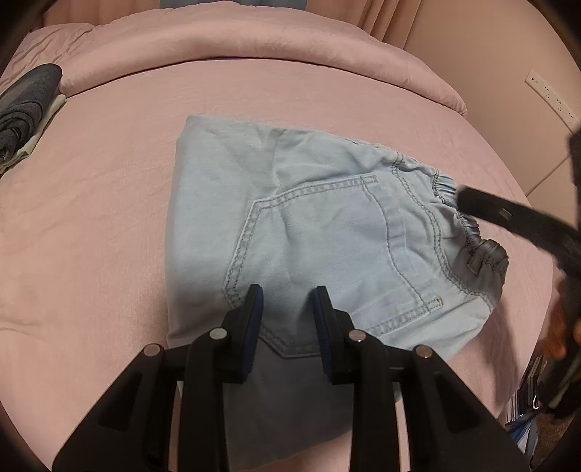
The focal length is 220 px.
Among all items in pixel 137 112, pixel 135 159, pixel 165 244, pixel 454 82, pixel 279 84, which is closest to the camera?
pixel 165 244

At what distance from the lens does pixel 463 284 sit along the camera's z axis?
135 mm

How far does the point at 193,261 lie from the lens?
10.6cm

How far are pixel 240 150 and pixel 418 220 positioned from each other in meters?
0.13

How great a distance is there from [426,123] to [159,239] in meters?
0.47

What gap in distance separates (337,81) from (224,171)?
35.6 cm

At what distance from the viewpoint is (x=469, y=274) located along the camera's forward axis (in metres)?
0.14

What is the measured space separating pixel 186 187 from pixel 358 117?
0.25 metres

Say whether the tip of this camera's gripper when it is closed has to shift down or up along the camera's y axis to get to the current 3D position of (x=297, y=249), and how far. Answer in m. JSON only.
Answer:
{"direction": "up", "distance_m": 0.028}

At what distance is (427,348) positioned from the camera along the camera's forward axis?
63 mm

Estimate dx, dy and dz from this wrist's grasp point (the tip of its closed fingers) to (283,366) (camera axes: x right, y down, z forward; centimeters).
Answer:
(-0.4, 2.7, -3.4)

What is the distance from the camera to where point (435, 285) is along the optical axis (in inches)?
5.20

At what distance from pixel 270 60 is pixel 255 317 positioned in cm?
45.1

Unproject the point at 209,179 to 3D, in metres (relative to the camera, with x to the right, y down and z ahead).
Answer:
(-0.046, -0.033, 0.119)

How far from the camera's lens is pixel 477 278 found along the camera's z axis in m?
0.14

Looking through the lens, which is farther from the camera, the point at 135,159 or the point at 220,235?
the point at 135,159

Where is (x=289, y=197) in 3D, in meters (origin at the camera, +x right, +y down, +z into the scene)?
(-0.001, -0.024, 0.133)

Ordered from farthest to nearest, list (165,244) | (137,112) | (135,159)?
(137,112)
(135,159)
(165,244)

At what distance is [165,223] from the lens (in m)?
0.13

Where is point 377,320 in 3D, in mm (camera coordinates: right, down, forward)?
(49, 47, 117)

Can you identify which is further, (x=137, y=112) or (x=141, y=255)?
(x=137, y=112)

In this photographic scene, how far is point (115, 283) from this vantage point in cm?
10.1

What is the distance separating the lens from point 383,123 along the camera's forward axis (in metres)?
0.28

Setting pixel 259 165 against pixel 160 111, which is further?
pixel 160 111

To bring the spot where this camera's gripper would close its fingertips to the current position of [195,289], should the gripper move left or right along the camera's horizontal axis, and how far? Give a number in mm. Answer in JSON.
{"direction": "left", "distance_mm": 46}

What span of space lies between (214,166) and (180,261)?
5.7 centimetres

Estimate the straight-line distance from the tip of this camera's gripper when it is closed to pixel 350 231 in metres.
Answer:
0.05
